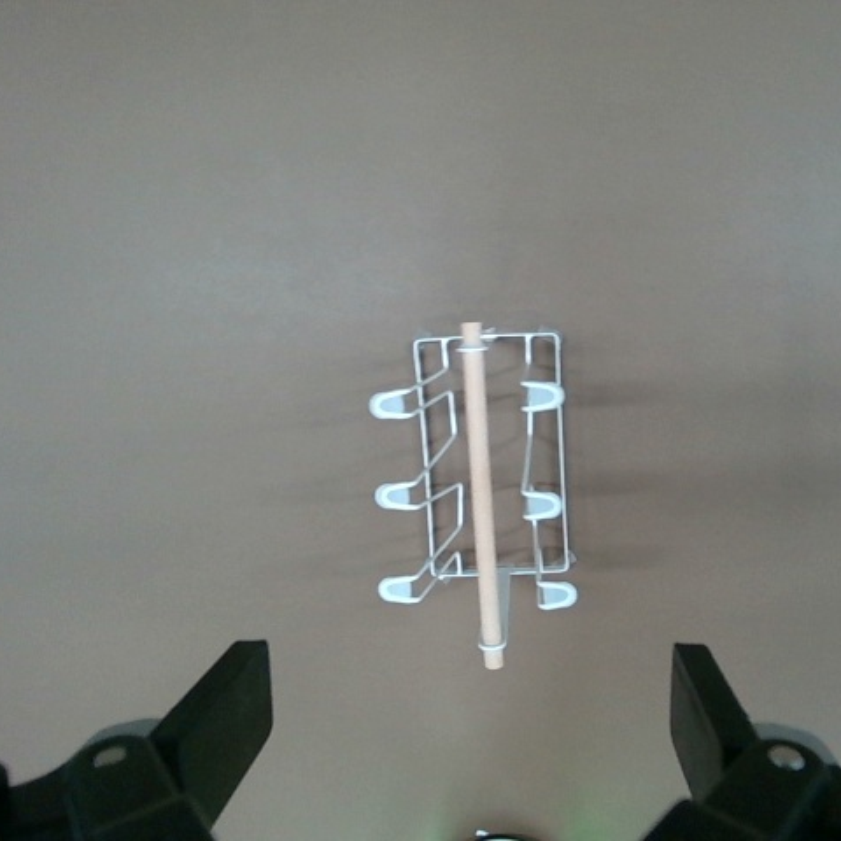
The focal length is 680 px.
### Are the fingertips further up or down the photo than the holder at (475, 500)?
Down

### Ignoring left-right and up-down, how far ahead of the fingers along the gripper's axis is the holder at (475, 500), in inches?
12.2in

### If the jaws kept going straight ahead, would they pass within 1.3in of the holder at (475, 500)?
Yep

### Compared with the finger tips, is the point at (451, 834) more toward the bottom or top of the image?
Bottom

